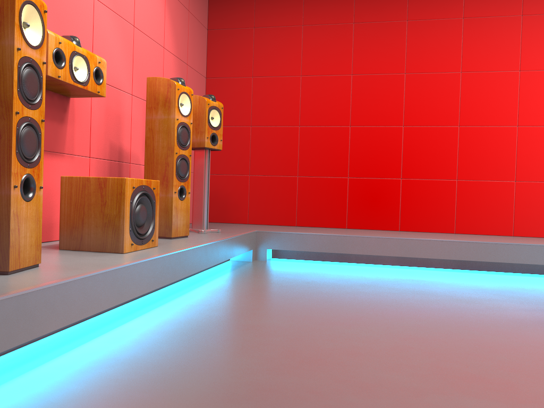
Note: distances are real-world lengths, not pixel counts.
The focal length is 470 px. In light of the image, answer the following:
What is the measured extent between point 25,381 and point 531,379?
1514mm

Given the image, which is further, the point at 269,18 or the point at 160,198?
the point at 269,18

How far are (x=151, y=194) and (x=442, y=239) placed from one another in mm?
2321

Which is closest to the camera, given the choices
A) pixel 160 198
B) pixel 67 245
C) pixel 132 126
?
pixel 67 245

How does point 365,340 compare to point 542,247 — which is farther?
point 542,247

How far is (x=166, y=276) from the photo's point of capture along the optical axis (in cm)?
227

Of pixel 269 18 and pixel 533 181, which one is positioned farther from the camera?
pixel 269 18

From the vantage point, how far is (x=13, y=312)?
4.29 feet

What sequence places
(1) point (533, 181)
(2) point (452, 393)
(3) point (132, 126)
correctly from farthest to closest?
(1) point (533, 181) → (3) point (132, 126) → (2) point (452, 393)

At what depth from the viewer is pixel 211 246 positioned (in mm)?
2895

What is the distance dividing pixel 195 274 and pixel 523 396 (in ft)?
7.30

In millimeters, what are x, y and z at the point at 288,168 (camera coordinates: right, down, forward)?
(168, -359, 4721)

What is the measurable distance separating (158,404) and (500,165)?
3.99 meters

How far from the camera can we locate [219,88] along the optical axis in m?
4.87

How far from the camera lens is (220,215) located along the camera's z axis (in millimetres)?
4880

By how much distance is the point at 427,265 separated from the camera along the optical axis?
12.7ft

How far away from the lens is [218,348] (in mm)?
1670

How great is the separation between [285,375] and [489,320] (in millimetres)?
1238

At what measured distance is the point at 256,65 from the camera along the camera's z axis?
478cm

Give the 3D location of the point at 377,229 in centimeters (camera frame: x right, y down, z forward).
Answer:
(102, 24, 454)

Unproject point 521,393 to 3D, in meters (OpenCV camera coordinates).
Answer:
(0.72, 0.55, 1.35)

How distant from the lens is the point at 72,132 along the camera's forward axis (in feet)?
9.13

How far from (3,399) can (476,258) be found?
329 centimetres
